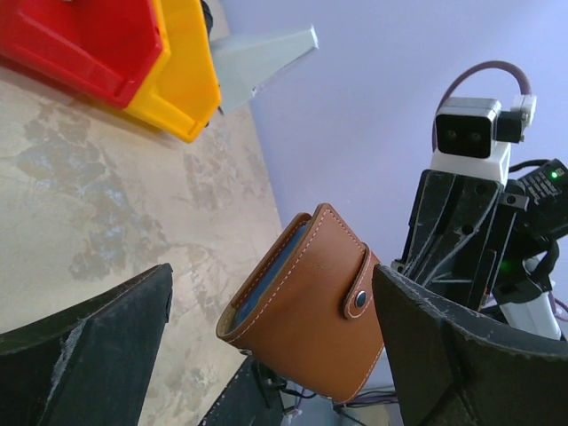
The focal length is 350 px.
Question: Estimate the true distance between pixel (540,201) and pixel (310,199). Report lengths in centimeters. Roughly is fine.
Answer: 57 cm.

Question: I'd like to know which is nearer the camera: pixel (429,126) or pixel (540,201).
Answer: Pixel (540,201).

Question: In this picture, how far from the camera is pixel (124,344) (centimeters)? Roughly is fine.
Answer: 10 cm.

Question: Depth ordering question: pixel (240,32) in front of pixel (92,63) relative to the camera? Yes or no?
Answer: No.

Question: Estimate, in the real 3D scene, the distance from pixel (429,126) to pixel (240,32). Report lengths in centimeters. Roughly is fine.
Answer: 50 cm.

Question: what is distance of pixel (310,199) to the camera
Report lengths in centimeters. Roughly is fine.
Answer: 84 cm.

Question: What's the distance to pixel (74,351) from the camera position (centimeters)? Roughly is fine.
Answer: 8 cm.

